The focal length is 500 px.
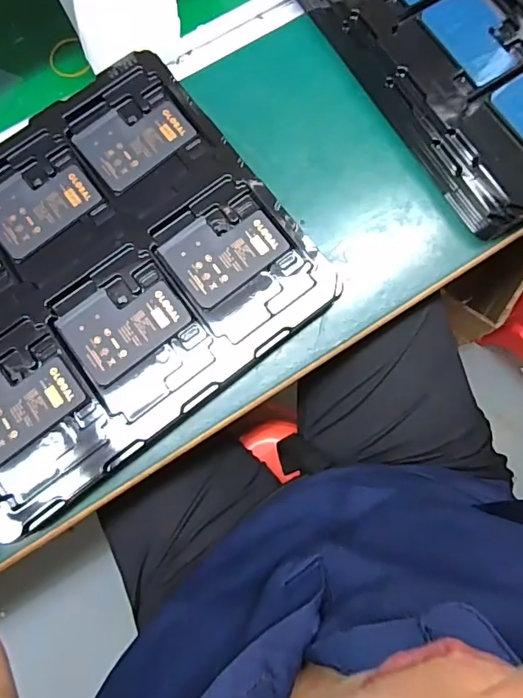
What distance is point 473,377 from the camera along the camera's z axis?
117.2 cm

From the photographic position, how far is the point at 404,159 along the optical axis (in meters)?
0.460

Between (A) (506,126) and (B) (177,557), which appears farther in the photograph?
(B) (177,557)

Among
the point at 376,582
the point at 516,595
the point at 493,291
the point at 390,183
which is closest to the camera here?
the point at 516,595

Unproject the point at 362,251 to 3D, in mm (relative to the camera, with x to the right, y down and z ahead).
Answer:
(89, -91, 448)

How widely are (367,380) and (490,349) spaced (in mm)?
708

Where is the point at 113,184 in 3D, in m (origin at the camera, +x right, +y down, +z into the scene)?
(-0.128, -0.143, 0.405)

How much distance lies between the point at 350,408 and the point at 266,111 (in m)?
0.314

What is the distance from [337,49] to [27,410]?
431 mm

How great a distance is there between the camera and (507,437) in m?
1.132

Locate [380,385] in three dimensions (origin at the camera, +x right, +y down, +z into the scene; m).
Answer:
(0.118, 0.031, 0.530)

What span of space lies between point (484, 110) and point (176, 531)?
1.644ft

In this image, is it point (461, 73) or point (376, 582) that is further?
point (461, 73)

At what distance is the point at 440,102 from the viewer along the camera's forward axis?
16.53 inches

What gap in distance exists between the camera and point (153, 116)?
0.411m

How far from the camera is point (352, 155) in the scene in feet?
1.486

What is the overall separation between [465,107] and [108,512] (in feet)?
1.822

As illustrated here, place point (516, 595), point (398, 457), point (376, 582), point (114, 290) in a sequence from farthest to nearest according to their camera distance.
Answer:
point (398, 457) → point (114, 290) → point (376, 582) → point (516, 595)

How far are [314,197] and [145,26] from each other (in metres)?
0.226

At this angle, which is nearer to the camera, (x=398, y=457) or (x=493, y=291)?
(x=398, y=457)

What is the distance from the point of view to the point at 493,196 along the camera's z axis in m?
0.423

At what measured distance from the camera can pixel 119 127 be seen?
408 millimetres

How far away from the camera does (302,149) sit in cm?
45.2
